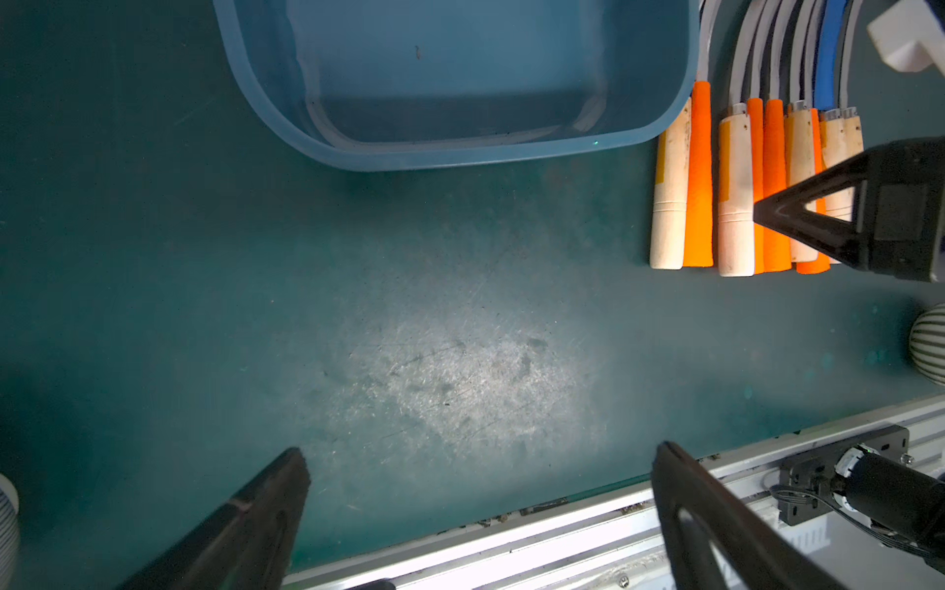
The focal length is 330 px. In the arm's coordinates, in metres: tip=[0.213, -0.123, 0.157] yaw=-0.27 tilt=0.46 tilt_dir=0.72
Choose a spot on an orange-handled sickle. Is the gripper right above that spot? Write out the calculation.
Orange-handled sickle: at (697, 256)
Spot straight below the gripper: (414, 343)
Error right in the picture ≈ 0.236 m
Error up in the picture ≈ 0.059 m
Picture right, in the arm's axes = (cos(yaw), sin(yaw)) = (cos(-0.27), sin(-0.27)) = (0.964, -0.267)
Picture up, in the arm's axes = (-sin(yaw), cos(yaw)) = (0.267, 0.964)
Move = error right · picture right + error up · picture up = 0.236 · (0.964, -0.267) + 0.059 · (0.267, 0.964) = (0.243, -0.006) m
Goal = tip + move = (0.213, -0.123) + (0.243, -0.006) = (0.456, -0.129) m
Length of the move = √(0.243² + (-0.006)²) = 0.243 m
Lined up (within 0.02 m)? 0.243 ≥ 0.02, so no
